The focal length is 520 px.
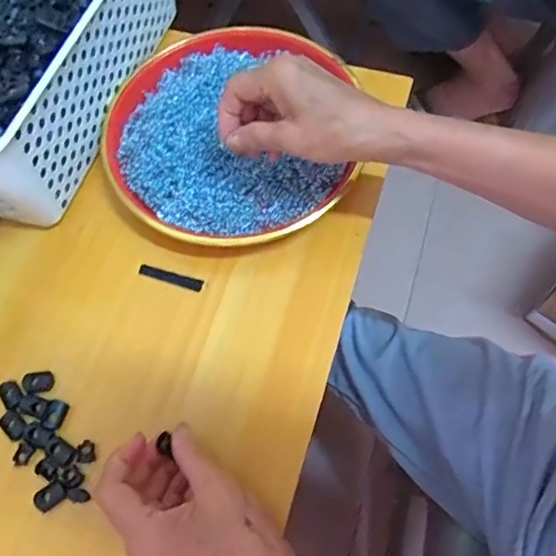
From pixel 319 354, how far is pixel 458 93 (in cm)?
81.3

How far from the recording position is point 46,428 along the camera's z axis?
1.203ft

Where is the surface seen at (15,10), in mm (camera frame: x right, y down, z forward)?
(-244, -249, 484)

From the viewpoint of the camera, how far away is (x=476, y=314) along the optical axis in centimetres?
93.4

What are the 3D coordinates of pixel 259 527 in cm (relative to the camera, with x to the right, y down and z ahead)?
(-1.1, 13.9, 28.9)

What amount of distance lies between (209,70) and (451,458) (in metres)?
0.431

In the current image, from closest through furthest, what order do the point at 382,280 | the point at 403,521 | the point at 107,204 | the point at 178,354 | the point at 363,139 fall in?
the point at 363,139 → the point at 178,354 → the point at 107,204 → the point at 403,521 → the point at 382,280

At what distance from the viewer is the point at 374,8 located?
840 mm

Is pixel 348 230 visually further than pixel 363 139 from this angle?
Yes

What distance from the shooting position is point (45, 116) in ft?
1.219

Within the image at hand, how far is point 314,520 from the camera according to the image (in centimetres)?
81.4

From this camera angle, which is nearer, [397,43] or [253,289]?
[253,289]

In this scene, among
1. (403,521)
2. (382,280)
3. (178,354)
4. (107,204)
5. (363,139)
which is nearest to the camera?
(363,139)

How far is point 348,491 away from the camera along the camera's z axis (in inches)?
32.51

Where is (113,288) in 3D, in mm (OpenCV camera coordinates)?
(-132, 8, 416)

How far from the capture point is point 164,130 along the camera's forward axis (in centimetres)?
43.6

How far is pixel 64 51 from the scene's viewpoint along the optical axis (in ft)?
1.235

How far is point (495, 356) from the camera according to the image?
21.13 inches

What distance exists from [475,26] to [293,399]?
688 mm

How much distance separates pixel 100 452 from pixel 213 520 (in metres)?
0.119

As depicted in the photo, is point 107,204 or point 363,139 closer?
point 363,139

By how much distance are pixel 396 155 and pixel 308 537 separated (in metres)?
0.670

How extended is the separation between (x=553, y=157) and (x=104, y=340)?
0.340 metres
